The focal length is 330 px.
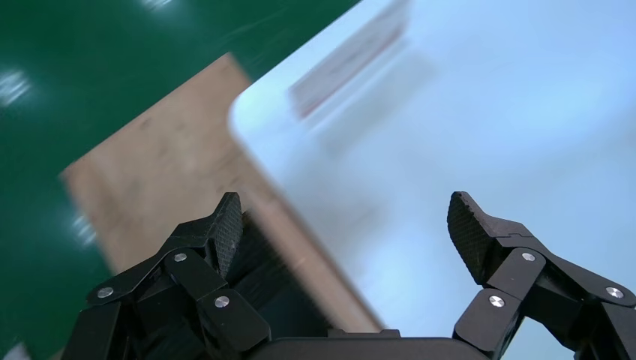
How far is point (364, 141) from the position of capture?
423mm

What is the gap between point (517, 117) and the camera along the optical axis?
42.5cm

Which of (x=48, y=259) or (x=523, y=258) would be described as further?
(x=48, y=259)

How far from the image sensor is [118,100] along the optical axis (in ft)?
1.60

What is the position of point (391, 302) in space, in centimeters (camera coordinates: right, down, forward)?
(9.2, 15.1, 41.3)

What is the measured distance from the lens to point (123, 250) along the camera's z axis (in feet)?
1.46

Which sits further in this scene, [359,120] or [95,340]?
[359,120]

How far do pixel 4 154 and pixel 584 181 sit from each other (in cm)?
81.4

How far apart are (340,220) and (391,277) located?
9.7cm

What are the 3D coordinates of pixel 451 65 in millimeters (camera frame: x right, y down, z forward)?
(177, -158, 433)

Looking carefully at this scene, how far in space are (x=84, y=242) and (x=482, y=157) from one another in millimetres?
561

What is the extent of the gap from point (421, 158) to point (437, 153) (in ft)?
0.07

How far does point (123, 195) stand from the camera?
0.45 m

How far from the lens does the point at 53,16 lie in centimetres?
50.4

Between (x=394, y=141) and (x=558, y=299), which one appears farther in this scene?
(x=394, y=141)

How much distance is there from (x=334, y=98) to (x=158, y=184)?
0.27 meters

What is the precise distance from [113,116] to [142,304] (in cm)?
48.4

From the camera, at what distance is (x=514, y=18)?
1.438 ft

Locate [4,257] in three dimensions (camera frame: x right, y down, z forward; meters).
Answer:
(-0.445, 0.105, 0.460)

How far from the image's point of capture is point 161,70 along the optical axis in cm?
49.2

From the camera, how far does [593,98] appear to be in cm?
42.6
